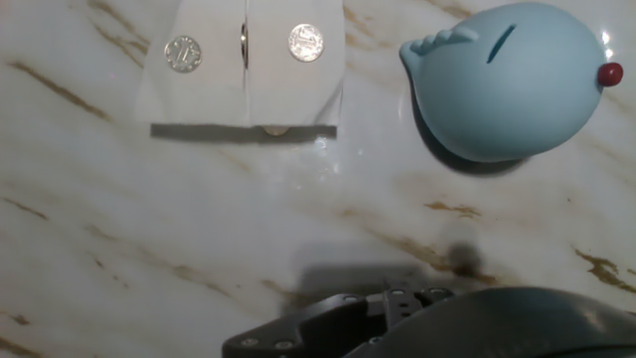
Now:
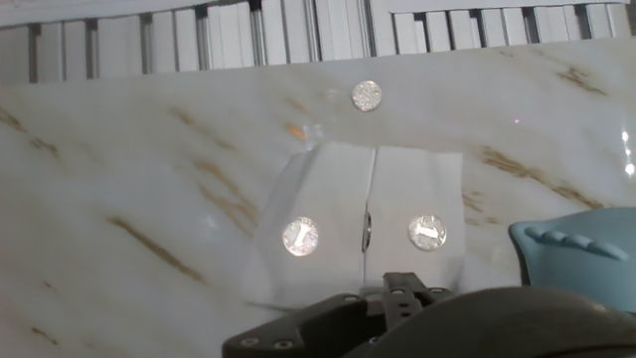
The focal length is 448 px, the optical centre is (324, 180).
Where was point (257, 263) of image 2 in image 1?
[147, 85]
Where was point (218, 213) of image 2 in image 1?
[115, 51]
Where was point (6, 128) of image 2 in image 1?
out of view
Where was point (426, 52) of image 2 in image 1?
out of view
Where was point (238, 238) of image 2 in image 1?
[138, 75]
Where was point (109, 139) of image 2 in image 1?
out of view
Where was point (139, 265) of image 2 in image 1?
[44, 106]
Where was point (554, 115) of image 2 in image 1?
out of view
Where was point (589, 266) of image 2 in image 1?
[450, 56]
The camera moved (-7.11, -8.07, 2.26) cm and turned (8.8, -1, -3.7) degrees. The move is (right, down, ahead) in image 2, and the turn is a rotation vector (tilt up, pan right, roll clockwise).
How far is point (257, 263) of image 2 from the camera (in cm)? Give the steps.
In image 1: (147, 85)
Lens distortion: small
Corrected for the turn = (147, 85) rotated by (-8.8, 1, 3.7) degrees = (164, 145)
Shift in y = 145 − 263 = -118 px
Pixels from centre = 145 − 180 = -35 px
Depth = (focal length × move down − pixels from centre × move ahead) ÷ shift = (448 × (-8.07) − (-35) × 2.26) ÷ (-118) = (-3615.36 − (-79.1)) ÷ (-118) = -3536.26 ÷ (-118) = 30.0 cm
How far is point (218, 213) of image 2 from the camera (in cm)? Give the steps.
In image 1: (115, 51)
Lens distortion: small
Corrected for the turn = (115, 51) rotated by (-8.8, 1, 3.7) degrees = (137, 111)
Shift in y = 111 − 213 = -102 px
Pixels from centre = 111 − 180 = -69 px
Depth = (focal length × move down − pixels from centre × move ahead) ÷ shift = (448 × (-8.07) − (-69) × 2.26) ÷ (-102) = (-3615.36 − (-155.94)) ÷ (-102) = -3459.42 ÷ (-102) = 33.9 cm
